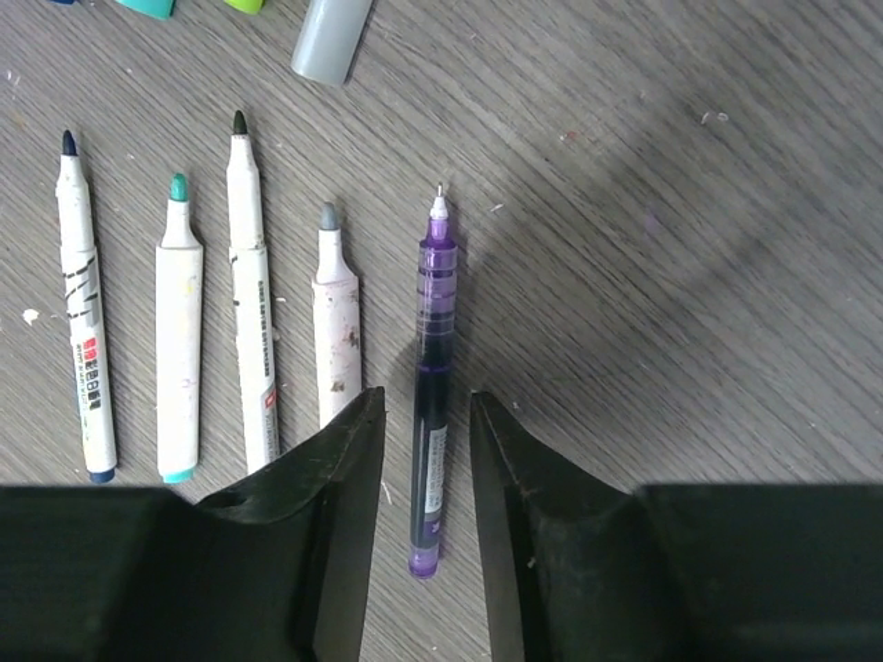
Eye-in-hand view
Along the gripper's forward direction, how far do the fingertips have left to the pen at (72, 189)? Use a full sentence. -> The remaining forward travel before the fingers are even with the pen at (72, 189) is 2.2 in.
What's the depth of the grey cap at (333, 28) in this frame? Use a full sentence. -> Measured from the camera, the grey cap at (333, 28) is 4.6 in away.
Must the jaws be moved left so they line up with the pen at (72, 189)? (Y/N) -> Y
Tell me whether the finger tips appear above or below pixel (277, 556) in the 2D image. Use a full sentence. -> The finger tips appear above pixel (277, 556) in the 2D image.
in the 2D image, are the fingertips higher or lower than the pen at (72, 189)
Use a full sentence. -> In the 2D image, the fingertips appear lower than the pen at (72, 189).
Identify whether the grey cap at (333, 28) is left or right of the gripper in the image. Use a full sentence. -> The lateral correction needed for the grey cap at (333, 28) is to the left.
